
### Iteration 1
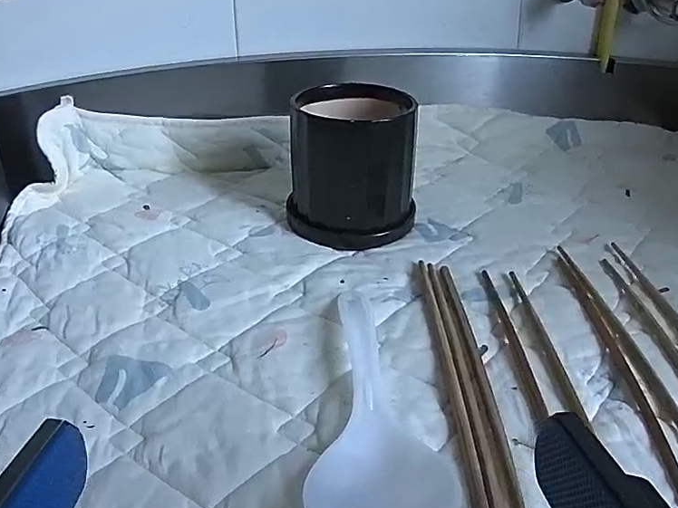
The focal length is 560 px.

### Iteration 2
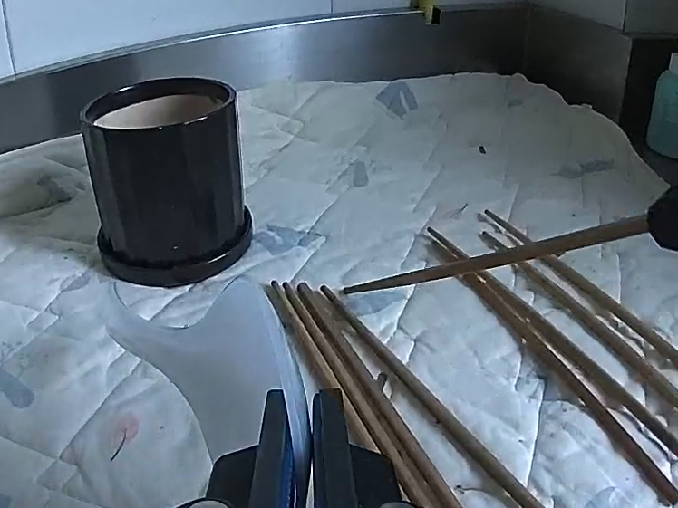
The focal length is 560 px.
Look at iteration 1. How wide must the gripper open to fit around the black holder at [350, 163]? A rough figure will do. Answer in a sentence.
I'd say 10 centimetres.
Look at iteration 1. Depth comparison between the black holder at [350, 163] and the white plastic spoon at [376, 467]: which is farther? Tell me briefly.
the black holder
